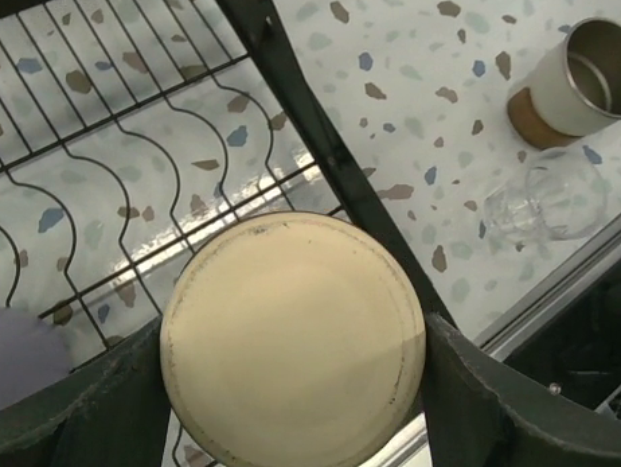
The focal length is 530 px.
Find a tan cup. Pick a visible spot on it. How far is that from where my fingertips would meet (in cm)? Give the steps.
Where the fingertips would meet: at (303, 324), depth ≈ 14.8 cm
Tan cup: at (590, 84), depth ≈ 41.6 cm
Ahead = object depth − fingertip depth = 41.6 − 14.8 = 26.8 cm
Right of the fingertips ≈ 21.5 cm
Down from the fingertips ≈ -14.7 cm
Total distance = √(ahead² + right² + down²) = √(26.8² + 21.5² + (-14.7)²) = 37.4 cm
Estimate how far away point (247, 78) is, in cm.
38.6
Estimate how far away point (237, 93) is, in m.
0.38
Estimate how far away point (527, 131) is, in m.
0.42
